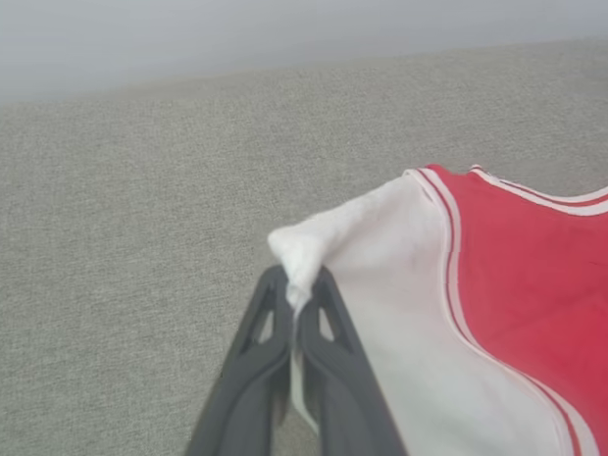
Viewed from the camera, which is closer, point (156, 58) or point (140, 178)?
point (140, 178)

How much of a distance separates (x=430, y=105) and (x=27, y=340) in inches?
12.39

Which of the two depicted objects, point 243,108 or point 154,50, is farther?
point 154,50

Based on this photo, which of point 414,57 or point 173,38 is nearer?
point 414,57

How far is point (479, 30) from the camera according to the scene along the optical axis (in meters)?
0.647

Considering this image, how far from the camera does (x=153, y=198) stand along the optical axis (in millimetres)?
304

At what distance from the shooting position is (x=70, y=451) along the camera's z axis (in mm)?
209

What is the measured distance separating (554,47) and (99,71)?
493 millimetres

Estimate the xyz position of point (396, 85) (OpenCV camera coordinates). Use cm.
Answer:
(7.6, -11.8, 39.9)

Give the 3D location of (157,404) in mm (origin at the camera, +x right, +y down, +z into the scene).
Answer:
(-69, 83, 222)

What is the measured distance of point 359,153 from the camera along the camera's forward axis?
0.333 metres

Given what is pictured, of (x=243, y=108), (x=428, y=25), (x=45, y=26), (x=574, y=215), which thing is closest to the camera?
(x=574, y=215)

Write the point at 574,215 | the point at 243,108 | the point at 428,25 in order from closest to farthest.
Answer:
the point at 574,215 → the point at 243,108 → the point at 428,25

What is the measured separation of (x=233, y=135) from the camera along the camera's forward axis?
1.147 feet

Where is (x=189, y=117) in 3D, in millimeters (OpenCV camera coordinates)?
(-87, -84, 367)

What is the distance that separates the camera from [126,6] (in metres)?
0.516

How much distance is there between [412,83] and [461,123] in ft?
0.213

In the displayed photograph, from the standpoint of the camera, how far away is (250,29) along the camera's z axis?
1.870ft

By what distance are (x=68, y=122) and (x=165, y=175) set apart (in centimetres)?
10.8

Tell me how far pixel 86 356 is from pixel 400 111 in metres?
0.273

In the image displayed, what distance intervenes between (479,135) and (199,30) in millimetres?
359

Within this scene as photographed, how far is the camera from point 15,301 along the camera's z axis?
0.839ft

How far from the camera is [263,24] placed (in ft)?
1.863
